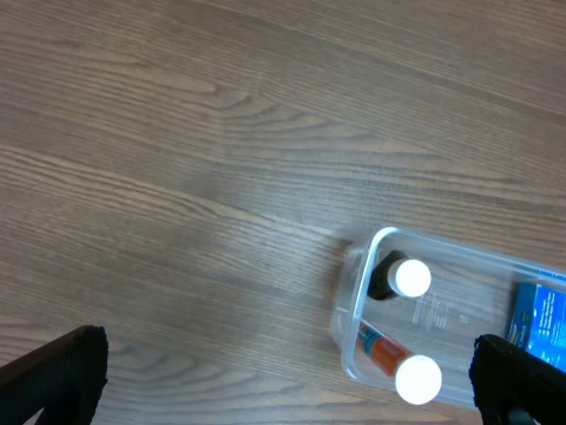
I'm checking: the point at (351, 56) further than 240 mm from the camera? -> Yes.
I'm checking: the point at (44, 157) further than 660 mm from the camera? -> No.
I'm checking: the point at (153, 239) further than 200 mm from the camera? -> Yes.
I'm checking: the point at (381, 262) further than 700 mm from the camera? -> No.
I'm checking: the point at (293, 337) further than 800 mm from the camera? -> No.
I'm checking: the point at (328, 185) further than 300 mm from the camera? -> Yes.
